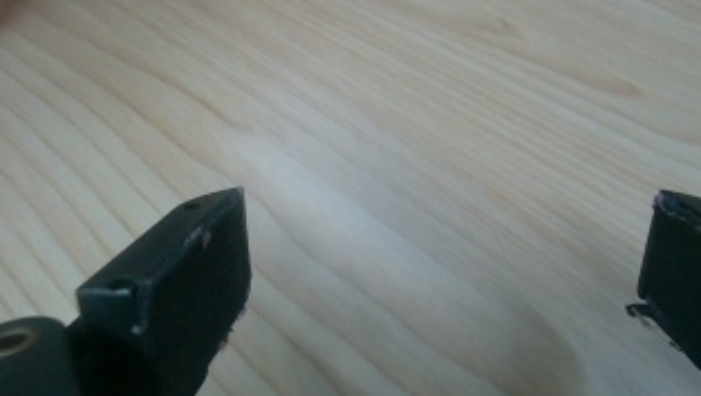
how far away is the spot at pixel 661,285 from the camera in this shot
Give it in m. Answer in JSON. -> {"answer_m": 0.082}
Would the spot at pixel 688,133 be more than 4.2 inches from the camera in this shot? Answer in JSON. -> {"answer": true}
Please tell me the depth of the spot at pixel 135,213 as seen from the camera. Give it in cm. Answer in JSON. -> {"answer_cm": 13.8}
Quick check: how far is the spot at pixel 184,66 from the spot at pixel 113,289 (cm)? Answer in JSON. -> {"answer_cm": 12.2}
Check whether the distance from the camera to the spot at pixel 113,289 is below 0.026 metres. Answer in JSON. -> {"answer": false}
